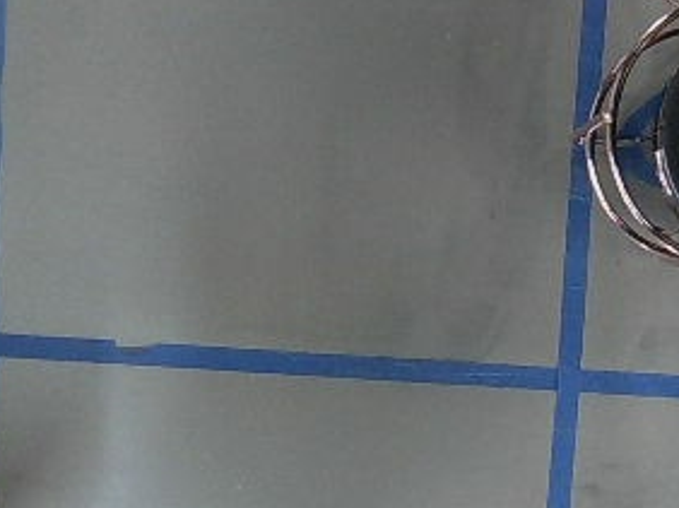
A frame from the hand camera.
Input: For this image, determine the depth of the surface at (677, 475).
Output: In camera coordinates, the surface at (677, 475) has a depth of 46 cm.
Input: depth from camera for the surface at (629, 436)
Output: The distance from the camera to the surface at (629, 436) is 46 cm.
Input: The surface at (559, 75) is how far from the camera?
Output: The distance between the lens and the surface at (559, 75) is 46 cm.
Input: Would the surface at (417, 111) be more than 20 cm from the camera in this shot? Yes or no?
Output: yes
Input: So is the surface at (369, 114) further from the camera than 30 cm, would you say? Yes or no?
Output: yes
